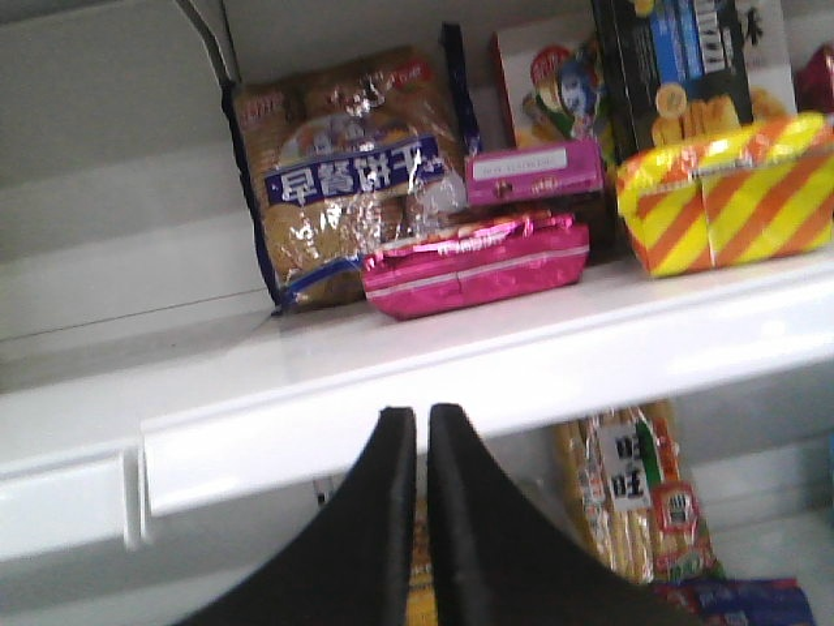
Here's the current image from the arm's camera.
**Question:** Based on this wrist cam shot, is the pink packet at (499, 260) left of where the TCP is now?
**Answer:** nope

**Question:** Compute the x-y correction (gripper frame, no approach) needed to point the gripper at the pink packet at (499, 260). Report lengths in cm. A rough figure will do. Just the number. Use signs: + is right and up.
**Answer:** 5, -4

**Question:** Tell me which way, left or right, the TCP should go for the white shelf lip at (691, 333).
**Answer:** right

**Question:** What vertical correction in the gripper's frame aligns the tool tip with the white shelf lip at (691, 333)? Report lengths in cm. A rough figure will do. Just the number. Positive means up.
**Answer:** -3

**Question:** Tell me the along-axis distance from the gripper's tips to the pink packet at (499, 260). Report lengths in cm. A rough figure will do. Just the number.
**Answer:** 23

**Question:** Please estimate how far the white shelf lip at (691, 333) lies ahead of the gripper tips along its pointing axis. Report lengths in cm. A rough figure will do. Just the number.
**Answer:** 13

